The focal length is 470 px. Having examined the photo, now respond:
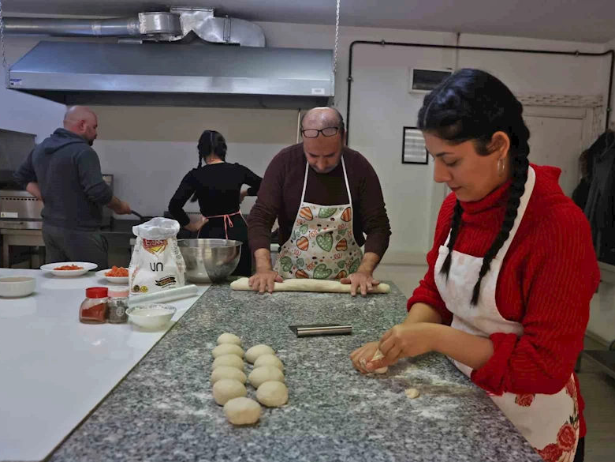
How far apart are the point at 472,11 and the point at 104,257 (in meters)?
2.89

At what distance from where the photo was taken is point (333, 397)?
80 cm

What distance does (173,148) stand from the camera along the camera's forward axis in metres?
3.70

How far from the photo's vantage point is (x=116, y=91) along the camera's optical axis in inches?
117

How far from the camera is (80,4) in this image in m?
3.24

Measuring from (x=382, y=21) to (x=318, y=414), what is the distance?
337 centimetres

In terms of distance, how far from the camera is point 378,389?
83cm

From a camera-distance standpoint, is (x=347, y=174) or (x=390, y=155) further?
(x=390, y=155)

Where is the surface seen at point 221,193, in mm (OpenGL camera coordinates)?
(-495, 217, -2674)

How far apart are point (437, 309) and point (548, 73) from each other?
3421 mm

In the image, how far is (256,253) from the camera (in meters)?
1.74

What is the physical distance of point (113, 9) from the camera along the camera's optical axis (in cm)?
332

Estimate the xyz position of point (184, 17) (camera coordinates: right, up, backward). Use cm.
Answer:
(-86, 148, -325)

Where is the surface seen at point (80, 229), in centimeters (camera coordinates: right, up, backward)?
(-126, 1, -258)

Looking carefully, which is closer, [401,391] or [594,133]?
[401,391]

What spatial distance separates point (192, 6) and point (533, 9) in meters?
2.32

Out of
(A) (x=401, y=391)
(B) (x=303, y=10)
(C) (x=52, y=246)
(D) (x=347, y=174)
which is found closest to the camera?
(A) (x=401, y=391)

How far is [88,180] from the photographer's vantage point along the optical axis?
2504 mm

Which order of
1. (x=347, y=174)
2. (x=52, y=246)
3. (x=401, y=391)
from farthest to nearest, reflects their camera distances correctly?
(x=52, y=246) > (x=347, y=174) > (x=401, y=391)

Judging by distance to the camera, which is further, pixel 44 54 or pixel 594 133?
pixel 594 133

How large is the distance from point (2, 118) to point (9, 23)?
74cm

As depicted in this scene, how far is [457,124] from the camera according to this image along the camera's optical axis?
807 millimetres

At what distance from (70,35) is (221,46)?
1.15 metres
